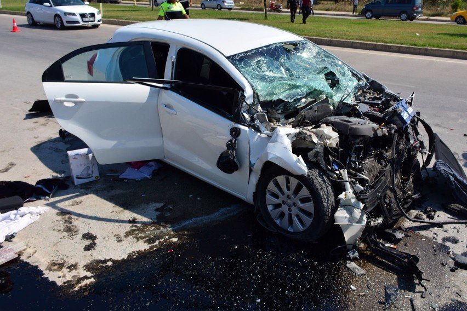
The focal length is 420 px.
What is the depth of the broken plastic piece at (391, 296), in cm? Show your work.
Endpoints: (386, 283), (387, 308)
Physical span ≈ 18.5 cm
Span in the image = sqrt((387 - 386)^2 + (308 - 283)^2) = 25 px
Depth = focal length * physical span / span in the image = 420 * 18.5 / 25 = 310.8 cm
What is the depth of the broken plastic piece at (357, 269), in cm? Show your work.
Endpoints: (346, 261), (364, 274)
Physical span ≈ 17.4 cm
Span in the image = sqrt((364 - 346)^2 + (274 - 261)^2) = 22 px
Depth = focal length * physical span / span in the image = 420 * 17.4 / 22 = 332.2 cm
